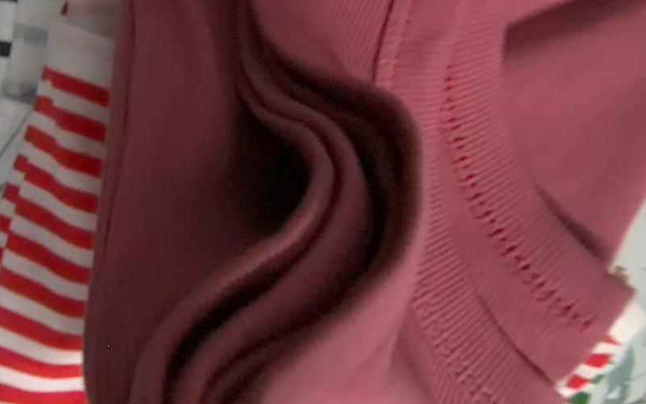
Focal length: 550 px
Out of pixel (x=34, y=202) and pixel (x=563, y=250), which one is the farther away?
Answer: Pixel (x=563, y=250) is further.
Out of pixel (x=432, y=61) and pixel (x=609, y=80), which one is the farther away?
Answer: Pixel (x=609, y=80) is further.
Estimate the true distance between pixel (x=539, y=276) and pixel (x=496, y=2). I need it in cm.
Answer: Looks like 7.0 cm.
How far is it from pixel (x=643, y=49) over to pixel (x=432, y=61) (cm)?
Answer: That's roughly 6.1 cm.
what is distance of pixel (x=643, y=49) to the camera
I need it in cm.
Answer: Approximately 17.7 cm.
how far away is pixel (x=496, y=2) from the camera in this shot
I need it in cm.
Answer: I'd estimate 15.8 cm.
How far back from the lens is pixel (x=539, y=276) (cm)?
Answer: The camera is 17.6 cm from pixel (x=539, y=276).
Can you measure pixel (x=563, y=250) to pixel (x=609, y=80) (cm)?
Answer: Looks like 4.5 cm.
